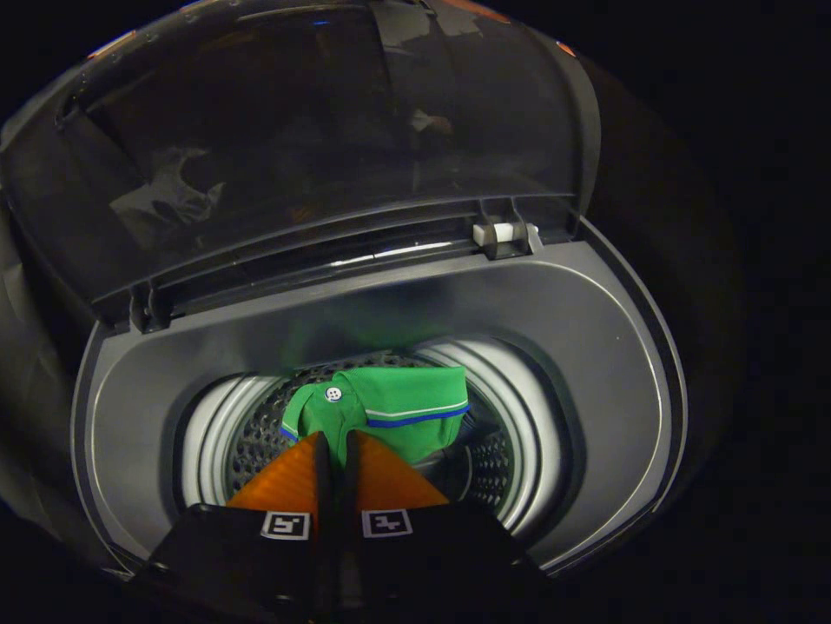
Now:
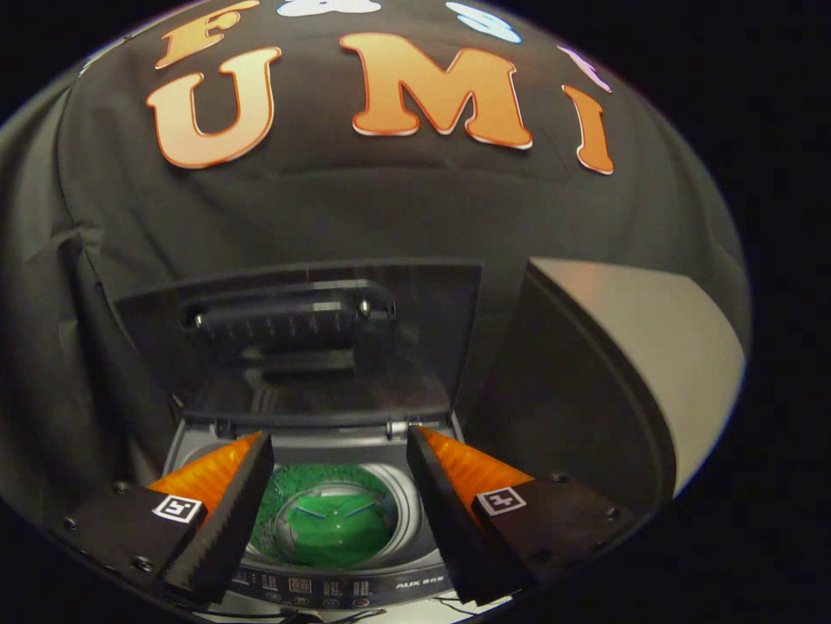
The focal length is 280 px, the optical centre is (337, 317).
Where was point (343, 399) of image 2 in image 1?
[366, 166]
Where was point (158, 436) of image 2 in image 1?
hidden
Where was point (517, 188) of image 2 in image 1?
out of view
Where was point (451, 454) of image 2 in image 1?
on the gripper
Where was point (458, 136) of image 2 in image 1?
out of view
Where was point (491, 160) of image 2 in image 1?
out of view
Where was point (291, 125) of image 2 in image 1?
out of view
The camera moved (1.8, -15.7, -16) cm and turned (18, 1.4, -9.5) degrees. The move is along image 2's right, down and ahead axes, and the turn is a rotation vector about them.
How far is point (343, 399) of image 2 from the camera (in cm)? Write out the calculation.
In image 1: (366, 166)
Lens distortion: too large to triangulate
Depth ≈ 31.7 cm
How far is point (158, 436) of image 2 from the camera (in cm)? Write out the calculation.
In image 1: hidden, so can't triangulate
Depth ≈ 73.4 cm
